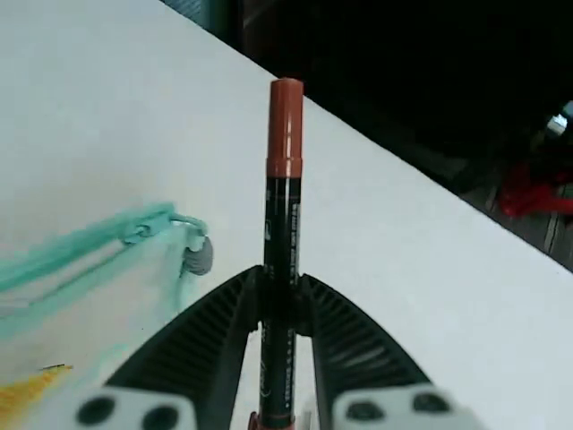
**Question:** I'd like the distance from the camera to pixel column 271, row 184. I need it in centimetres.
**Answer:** The depth is 12.5 centimetres.

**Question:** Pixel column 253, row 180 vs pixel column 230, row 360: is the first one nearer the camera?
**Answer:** No

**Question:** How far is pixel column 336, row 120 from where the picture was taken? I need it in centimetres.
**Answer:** Approximately 49.3 centimetres.

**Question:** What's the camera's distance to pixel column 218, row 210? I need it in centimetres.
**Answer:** Roughly 41.1 centimetres from the viewpoint.

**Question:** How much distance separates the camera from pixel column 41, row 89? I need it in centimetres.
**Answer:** It's about 41.6 centimetres away.

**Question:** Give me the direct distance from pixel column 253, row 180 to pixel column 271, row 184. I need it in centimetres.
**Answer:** They're about 31.3 centimetres apart.

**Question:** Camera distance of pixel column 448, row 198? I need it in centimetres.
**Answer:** Approximately 48.8 centimetres.

